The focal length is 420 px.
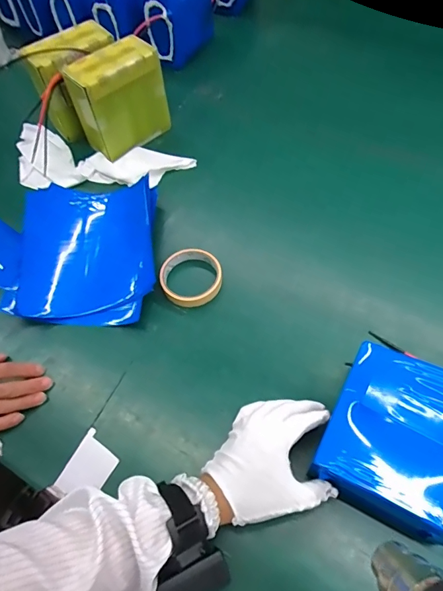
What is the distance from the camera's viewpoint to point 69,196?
67.6 centimetres

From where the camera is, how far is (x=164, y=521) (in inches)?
14.63

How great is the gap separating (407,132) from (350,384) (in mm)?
529

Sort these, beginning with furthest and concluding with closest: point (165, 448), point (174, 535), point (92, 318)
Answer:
point (92, 318)
point (165, 448)
point (174, 535)

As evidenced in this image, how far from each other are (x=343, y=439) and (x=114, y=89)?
59.2 centimetres

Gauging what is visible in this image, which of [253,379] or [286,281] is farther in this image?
[286,281]

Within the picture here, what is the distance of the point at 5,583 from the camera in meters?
0.291

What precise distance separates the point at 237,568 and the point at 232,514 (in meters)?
0.071

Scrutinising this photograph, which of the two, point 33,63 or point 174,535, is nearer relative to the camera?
point 174,535

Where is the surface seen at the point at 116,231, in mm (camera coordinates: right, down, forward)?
(-151, -91, 598)

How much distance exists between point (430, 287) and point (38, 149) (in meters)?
0.629

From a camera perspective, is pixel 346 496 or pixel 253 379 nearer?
pixel 346 496

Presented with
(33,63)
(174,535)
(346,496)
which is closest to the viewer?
(174,535)

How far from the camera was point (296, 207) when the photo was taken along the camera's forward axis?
66.1 centimetres

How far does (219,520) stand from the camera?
390 millimetres

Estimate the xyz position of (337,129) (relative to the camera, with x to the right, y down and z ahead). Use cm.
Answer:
(20.3, -29.0, 73.1)

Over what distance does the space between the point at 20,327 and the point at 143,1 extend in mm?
663

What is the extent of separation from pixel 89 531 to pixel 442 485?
30.8cm

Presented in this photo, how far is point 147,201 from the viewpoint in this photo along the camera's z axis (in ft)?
2.066

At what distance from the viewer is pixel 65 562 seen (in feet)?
1.042

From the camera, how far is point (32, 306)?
1.773 ft

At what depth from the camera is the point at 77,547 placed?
0.331 m

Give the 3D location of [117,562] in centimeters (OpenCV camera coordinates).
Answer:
(-8.5, 21.8, 34.1)
